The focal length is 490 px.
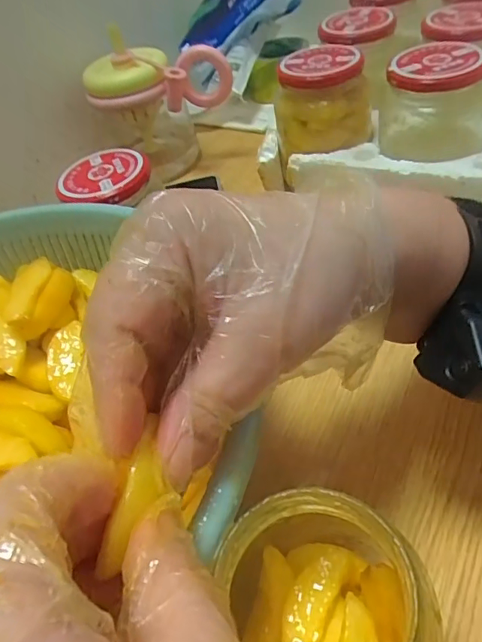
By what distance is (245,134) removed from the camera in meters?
0.64

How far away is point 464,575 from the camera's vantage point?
0.25 meters

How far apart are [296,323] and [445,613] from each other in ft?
0.61

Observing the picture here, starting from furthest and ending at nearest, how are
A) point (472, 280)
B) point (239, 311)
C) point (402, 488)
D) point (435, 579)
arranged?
point (402, 488), point (435, 579), point (472, 280), point (239, 311)

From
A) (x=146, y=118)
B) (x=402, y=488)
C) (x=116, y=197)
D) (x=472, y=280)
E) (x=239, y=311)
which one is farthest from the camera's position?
(x=146, y=118)

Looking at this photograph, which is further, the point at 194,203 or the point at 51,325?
the point at 51,325

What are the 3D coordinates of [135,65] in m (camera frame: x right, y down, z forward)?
(-0.115, -0.279, 0.532)

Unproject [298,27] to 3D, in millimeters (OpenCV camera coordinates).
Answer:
(81, -411, 680)

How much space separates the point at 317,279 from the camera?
166 millimetres

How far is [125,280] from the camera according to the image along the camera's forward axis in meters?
0.15

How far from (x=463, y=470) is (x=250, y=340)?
0.20 meters

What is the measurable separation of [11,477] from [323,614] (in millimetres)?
156

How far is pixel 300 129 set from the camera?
41.7 cm

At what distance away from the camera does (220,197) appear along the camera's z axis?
16.0 centimetres

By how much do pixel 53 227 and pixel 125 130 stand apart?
30.7cm

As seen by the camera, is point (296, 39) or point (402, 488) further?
point (296, 39)

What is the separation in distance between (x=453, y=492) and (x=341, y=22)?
422mm

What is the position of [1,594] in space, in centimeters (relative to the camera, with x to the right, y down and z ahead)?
(-4.1, 4.7, 8.4)

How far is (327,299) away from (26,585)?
0.390 ft

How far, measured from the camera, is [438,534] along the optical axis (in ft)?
0.87

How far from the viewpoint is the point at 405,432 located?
1.028 ft

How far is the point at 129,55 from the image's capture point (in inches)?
20.79

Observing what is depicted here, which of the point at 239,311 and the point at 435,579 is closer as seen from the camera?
the point at 239,311
